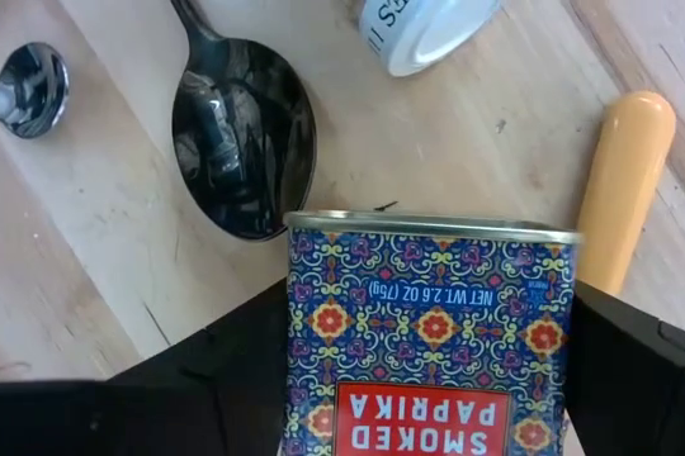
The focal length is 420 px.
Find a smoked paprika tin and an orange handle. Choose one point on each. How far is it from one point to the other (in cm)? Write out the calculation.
Smoked paprika tin: pixel (430, 316), depth ~ 8.2 cm
Orange handle: pixel (624, 177), depth ~ 11.7 cm
Offset in the image plane ~ 6.7 cm
Depth offset = 11.7 - 8.2 = 3.5 cm
Total distance = sqrt(offset in the image plane**2 + depth offset**2) = sqrt(6.7**2 + 3.5**2) = 7.6 cm
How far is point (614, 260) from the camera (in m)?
0.12
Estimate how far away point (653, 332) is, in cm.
7.2
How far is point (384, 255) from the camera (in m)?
0.08
